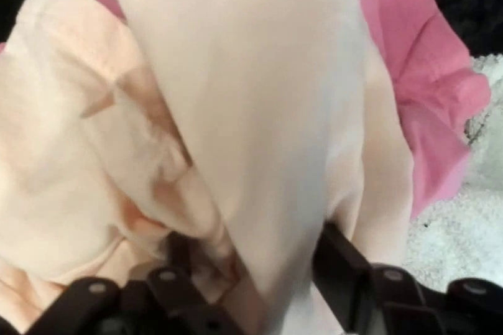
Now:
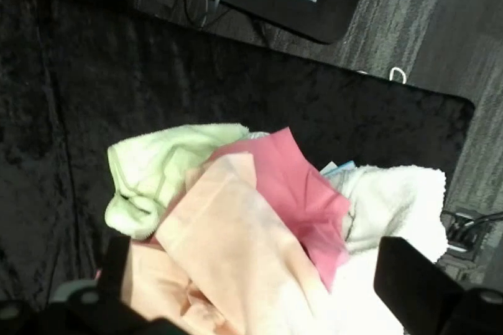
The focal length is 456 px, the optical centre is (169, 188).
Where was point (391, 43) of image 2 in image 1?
hidden
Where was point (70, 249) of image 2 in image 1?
out of view
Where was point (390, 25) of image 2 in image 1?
hidden
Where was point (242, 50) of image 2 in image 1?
out of view
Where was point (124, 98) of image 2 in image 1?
out of view
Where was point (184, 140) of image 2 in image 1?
out of view
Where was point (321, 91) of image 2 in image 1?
out of view
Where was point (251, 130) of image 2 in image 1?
out of view
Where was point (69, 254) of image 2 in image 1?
out of view
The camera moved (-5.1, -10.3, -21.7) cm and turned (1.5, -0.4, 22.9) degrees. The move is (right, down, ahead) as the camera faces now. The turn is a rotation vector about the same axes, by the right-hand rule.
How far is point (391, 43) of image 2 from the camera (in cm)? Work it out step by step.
Same point in image 1: hidden, so can't triangulate
Depth: about 140.5 cm
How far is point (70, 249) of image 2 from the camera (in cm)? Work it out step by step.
Same point in image 1: out of view, so can't triangulate
Depth: about 48.4 cm
